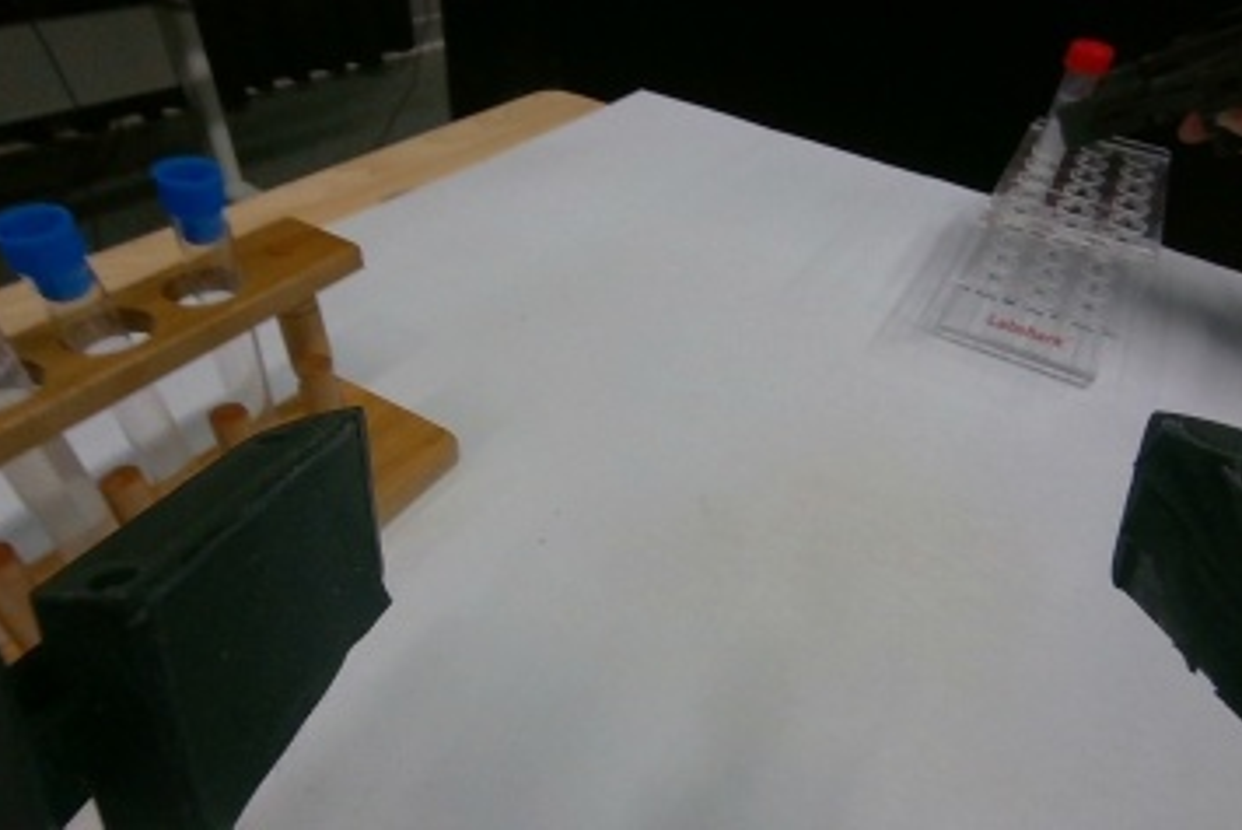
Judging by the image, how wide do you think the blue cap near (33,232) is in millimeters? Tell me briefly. Something like 17 millimeters.
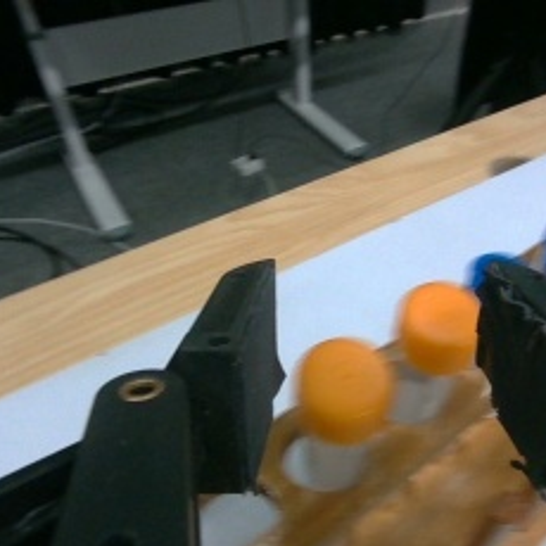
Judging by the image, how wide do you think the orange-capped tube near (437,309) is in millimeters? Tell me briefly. Something like 17 millimeters.
